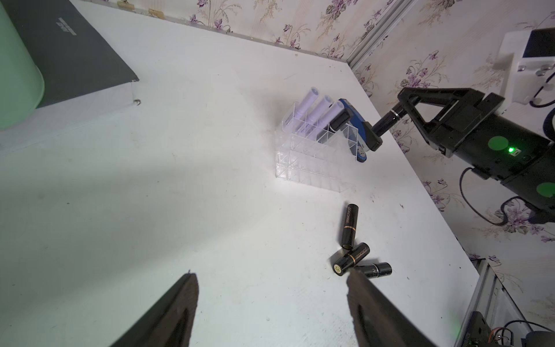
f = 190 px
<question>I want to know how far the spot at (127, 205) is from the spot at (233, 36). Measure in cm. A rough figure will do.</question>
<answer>40 cm.</answer>
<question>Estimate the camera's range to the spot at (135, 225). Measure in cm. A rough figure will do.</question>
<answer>21 cm.</answer>
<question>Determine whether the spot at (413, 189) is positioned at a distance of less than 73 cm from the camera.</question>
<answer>Yes.</answer>
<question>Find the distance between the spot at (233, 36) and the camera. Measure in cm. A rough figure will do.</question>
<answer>44 cm.</answer>
